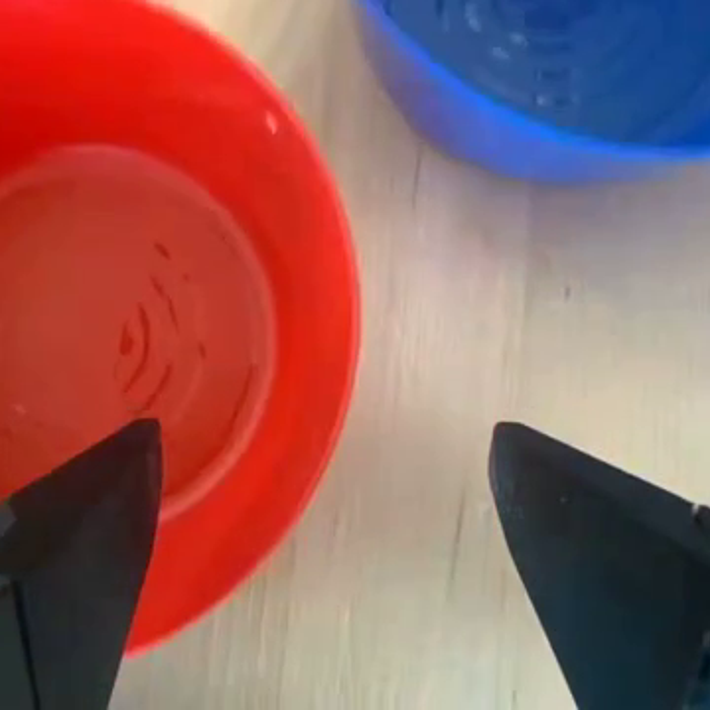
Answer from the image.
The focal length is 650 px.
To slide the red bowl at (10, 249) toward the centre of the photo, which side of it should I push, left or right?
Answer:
left
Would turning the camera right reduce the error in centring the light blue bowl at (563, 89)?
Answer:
yes
